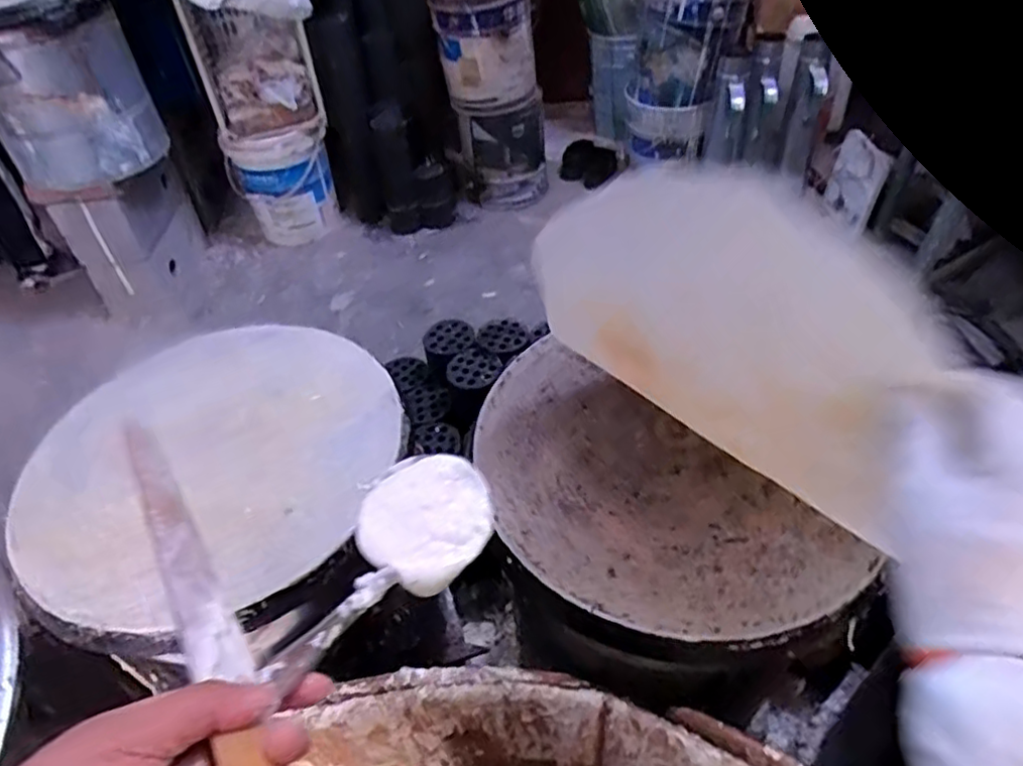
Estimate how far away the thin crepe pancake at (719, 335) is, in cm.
44.3
